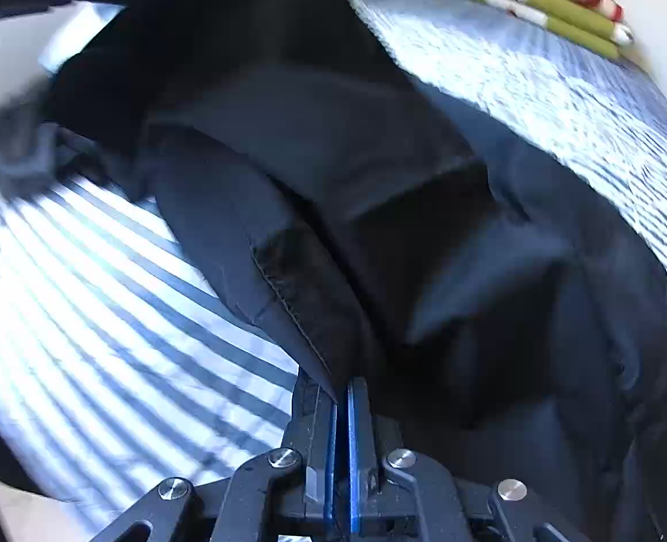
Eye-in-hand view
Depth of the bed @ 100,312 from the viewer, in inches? 8.7
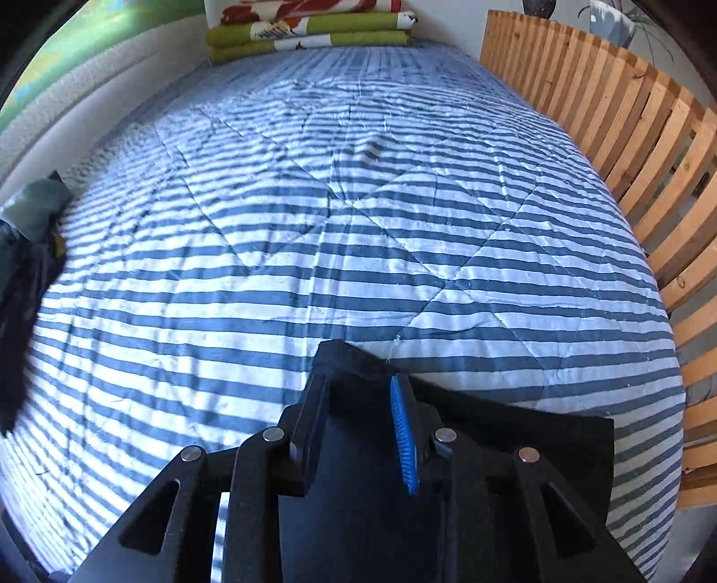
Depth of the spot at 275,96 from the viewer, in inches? 14.3
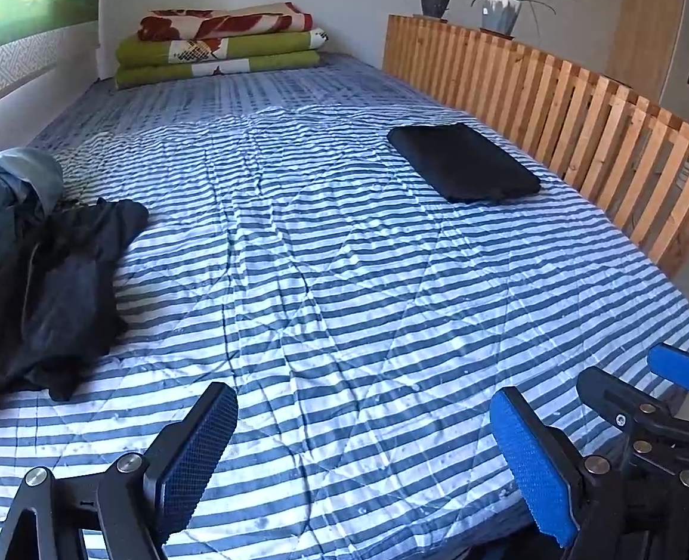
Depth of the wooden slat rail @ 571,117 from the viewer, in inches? 25.5
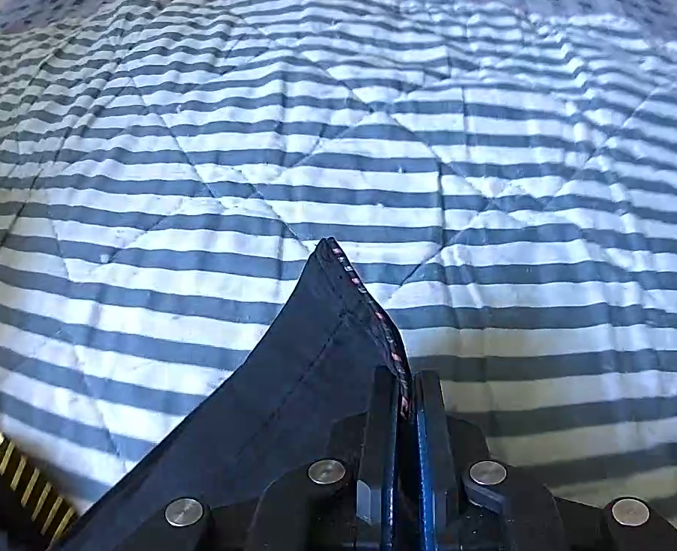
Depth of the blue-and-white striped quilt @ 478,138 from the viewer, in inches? 9.1
